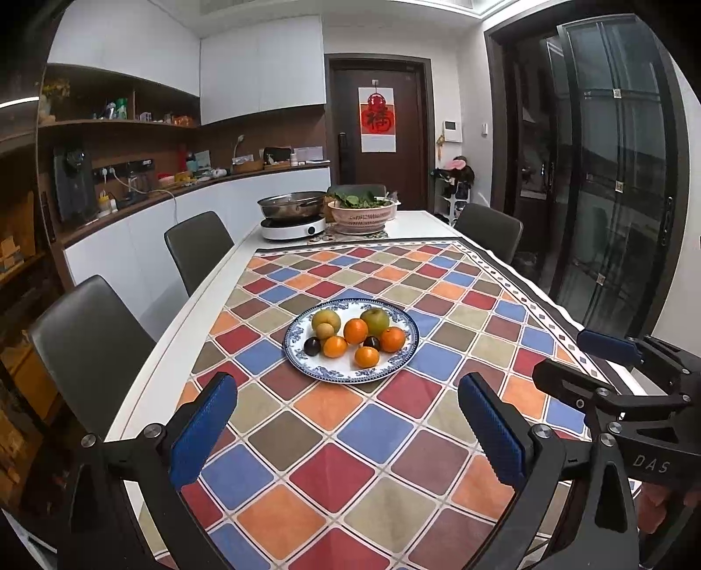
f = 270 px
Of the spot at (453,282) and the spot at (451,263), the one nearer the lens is the spot at (453,282).
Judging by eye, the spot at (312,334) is 0.45 m from the camera.
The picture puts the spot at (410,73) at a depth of 1.87 m.
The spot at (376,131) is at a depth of 2.16 m.
